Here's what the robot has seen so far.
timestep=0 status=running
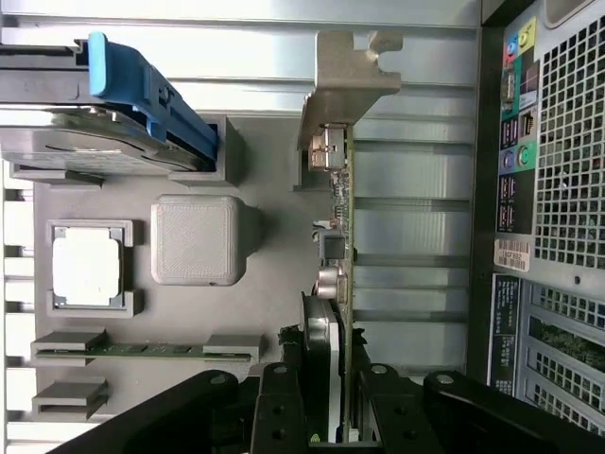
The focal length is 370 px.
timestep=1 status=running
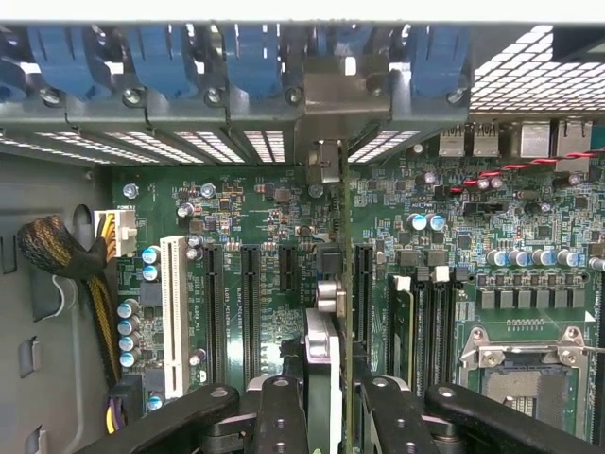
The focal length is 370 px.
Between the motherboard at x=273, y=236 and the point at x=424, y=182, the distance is 0.09 m.
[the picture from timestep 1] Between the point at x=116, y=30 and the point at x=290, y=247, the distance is 0.14 m.
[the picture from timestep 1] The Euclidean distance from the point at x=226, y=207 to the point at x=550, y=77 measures 0.15 m.
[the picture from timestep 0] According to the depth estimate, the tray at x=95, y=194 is 0.26 m from the camera.
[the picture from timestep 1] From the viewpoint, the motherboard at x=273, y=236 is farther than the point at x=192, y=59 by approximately 0.12 m.
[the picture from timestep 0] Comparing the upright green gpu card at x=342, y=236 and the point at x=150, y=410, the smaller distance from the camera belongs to the point at x=150, y=410.
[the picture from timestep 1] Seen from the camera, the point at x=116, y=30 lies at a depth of 0.08 m.
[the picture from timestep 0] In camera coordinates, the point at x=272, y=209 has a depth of 0.26 m.
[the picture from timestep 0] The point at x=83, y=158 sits 0.17 m from the camera.
